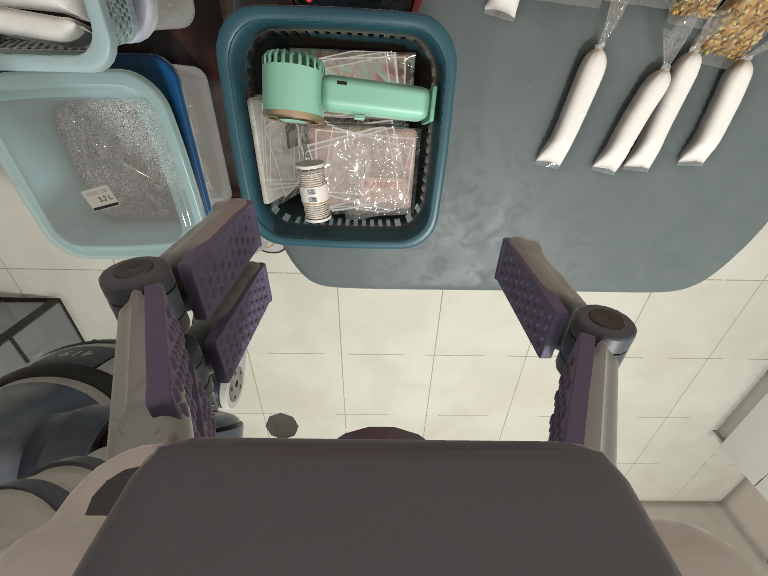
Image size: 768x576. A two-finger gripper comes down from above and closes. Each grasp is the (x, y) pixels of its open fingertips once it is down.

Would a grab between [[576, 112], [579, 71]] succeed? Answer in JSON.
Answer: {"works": false, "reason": "too_narrow"}

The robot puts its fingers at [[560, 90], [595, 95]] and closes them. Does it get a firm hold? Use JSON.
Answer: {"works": true}

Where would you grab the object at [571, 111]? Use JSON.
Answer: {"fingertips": [[550, 109], [588, 115]]}

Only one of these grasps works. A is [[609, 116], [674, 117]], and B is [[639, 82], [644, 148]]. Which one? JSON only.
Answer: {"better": "A", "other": "too_narrow"}

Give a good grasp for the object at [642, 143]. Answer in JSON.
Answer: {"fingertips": [[619, 91], [690, 97]]}

